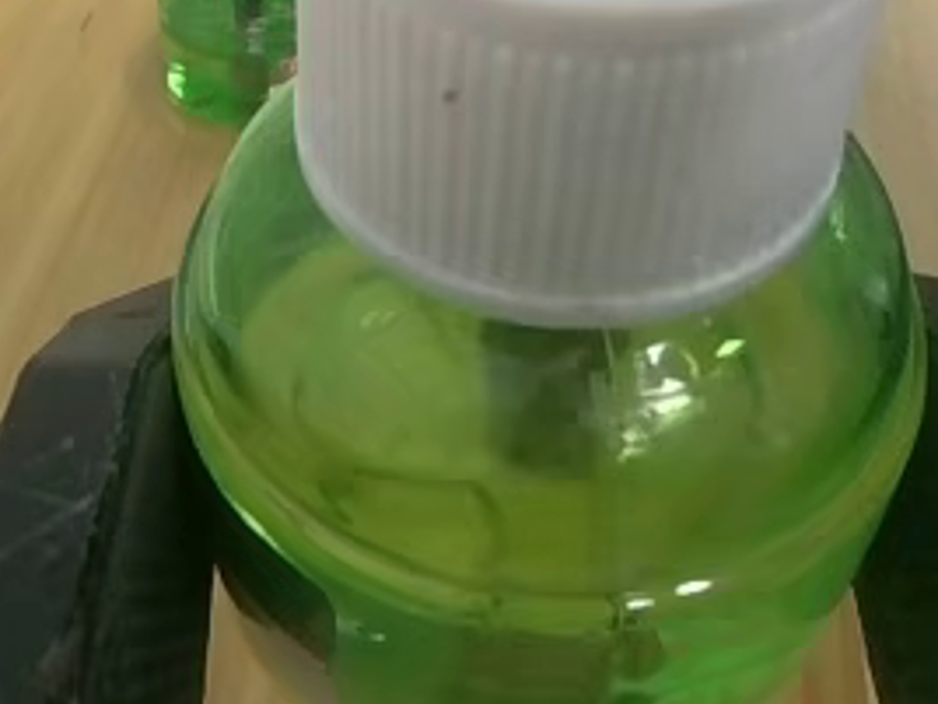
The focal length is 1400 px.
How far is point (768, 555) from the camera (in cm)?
7.0
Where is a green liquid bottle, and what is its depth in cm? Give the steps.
Location: (530, 558)
Opposite edges: (191, 425), (887, 494)
Span in the image = √((887 - 191)² + (494 - 425)²) = 699 px
Actual span ≈ 3.7 cm
Depth = focal length × actual span / span in the image = 1400 × 3.7 / 699 = 7.4 cm
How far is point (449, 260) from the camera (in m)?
0.062
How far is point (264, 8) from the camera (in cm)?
30.8
